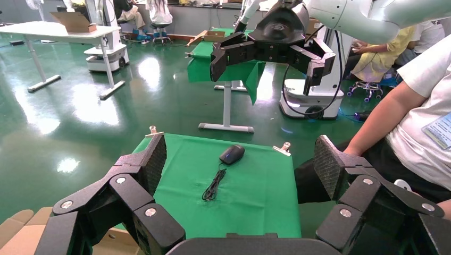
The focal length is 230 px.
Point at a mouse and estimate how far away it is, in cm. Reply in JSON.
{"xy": [232, 154], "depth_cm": 83.7}
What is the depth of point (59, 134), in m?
2.058
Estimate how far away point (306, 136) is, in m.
2.181
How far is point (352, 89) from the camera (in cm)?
287.0
